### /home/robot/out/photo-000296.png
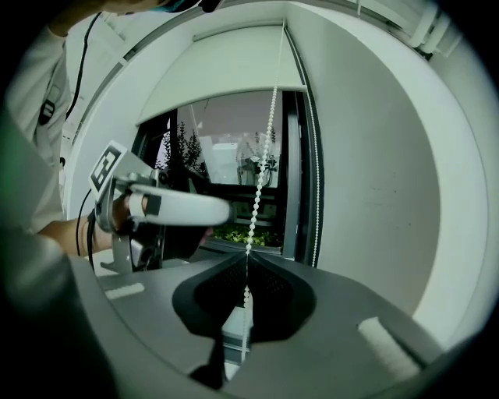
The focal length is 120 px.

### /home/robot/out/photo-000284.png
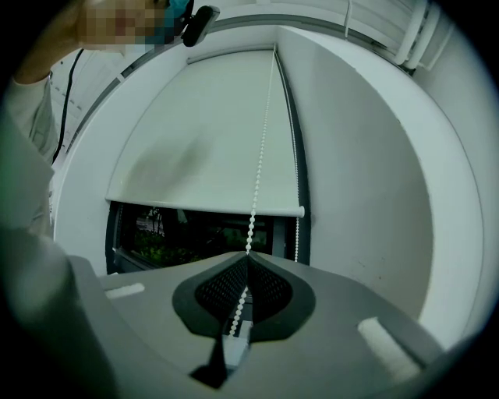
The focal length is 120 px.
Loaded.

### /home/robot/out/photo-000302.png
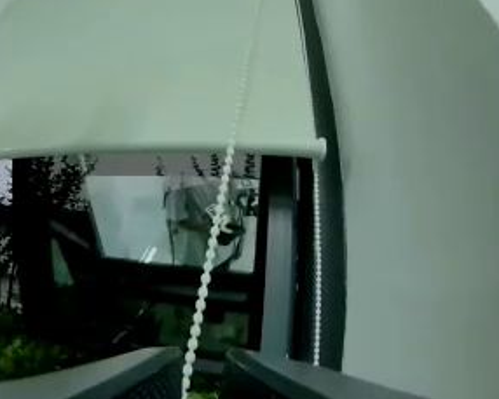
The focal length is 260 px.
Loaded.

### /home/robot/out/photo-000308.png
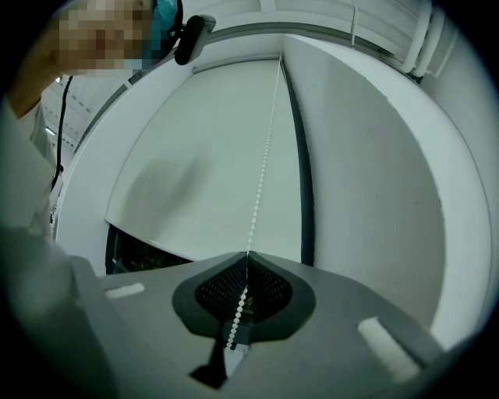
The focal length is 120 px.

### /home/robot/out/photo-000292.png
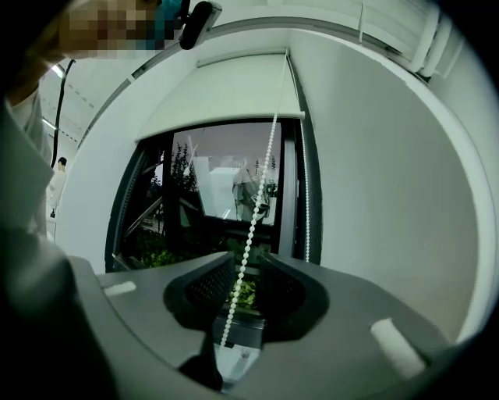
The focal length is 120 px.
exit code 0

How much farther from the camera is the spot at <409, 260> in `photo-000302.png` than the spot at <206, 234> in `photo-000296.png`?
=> 2.6 centimetres.
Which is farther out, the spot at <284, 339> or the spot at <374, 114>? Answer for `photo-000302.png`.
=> The spot at <284, 339>.
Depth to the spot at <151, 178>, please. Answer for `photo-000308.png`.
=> About 30.0 centimetres.
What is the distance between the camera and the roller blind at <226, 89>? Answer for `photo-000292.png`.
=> About 36.8 centimetres.
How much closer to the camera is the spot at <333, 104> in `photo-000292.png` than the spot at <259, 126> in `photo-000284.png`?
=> 12.9 centimetres.
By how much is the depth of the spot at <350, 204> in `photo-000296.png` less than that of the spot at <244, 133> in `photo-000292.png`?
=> 35.4 centimetres.
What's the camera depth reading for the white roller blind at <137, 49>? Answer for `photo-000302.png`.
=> About 33.5 centimetres.
